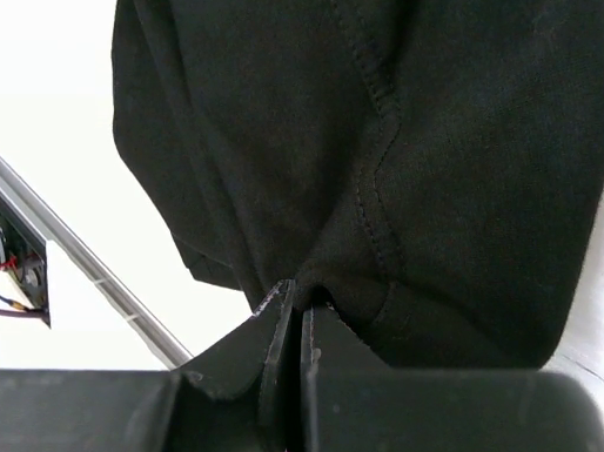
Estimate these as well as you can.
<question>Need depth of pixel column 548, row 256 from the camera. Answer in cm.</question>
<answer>Its depth is about 13.8 centimeters.</answer>
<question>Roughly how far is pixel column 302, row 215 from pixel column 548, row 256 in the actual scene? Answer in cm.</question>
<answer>~9.0 centimeters</answer>
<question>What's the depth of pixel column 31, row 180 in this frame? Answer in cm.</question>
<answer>It's 44.7 centimeters away.</answer>
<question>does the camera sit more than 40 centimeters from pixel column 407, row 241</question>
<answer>No</answer>
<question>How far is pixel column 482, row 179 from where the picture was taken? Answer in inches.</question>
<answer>Its depth is about 5.5 inches.</answer>
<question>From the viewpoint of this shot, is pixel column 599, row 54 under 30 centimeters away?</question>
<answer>Yes</answer>
